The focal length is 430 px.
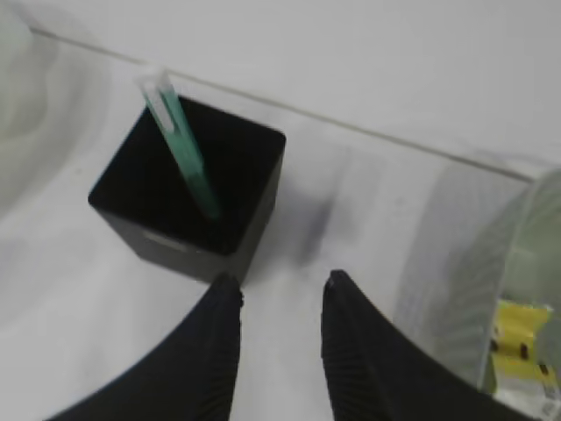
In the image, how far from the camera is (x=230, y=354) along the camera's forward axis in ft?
0.324

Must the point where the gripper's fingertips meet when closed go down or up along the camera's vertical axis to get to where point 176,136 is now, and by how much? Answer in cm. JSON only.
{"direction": "up", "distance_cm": 5.6}

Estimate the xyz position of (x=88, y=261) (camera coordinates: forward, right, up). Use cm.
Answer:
(28.9, -13.0, -4.6)

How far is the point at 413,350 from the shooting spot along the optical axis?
80mm

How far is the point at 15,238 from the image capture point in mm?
293

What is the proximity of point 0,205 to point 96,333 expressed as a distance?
0.117 metres

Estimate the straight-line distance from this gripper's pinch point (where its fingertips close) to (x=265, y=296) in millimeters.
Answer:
171

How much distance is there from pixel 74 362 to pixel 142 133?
0.491ft

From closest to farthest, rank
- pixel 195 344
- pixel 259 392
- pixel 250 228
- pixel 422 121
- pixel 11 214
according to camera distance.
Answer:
1. pixel 195 344
2. pixel 250 228
3. pixel 259 392
4. pixel 11 214
5. pixel 422 121

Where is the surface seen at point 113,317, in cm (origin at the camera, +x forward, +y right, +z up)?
(27.5, -10.7, -7.9)

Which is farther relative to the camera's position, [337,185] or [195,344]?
[337,185]

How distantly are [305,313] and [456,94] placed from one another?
0.225 metres

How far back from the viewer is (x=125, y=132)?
0.333 metres

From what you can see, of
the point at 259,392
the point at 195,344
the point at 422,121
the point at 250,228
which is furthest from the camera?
the point at 422,121

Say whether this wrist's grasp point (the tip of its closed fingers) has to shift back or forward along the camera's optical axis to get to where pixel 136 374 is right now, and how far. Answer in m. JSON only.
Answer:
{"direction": "back", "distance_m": 0.050}

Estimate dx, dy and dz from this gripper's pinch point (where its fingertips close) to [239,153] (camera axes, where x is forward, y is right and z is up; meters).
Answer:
(0.124, -0.023, 0.048)

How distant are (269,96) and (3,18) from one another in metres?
0.202

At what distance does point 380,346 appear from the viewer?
0.080 m

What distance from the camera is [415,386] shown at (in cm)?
6.7

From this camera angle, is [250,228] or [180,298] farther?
[180,298]

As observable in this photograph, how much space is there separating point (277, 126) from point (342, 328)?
0.867 feet

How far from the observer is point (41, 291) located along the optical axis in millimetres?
279

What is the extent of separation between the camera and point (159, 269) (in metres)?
0.290

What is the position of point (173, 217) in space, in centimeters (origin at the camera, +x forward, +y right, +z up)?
(28.7, -7.3, -1.6)

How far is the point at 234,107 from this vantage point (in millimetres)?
348

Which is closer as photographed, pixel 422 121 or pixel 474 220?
pixel 474 220

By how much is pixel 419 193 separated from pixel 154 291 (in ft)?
0.663
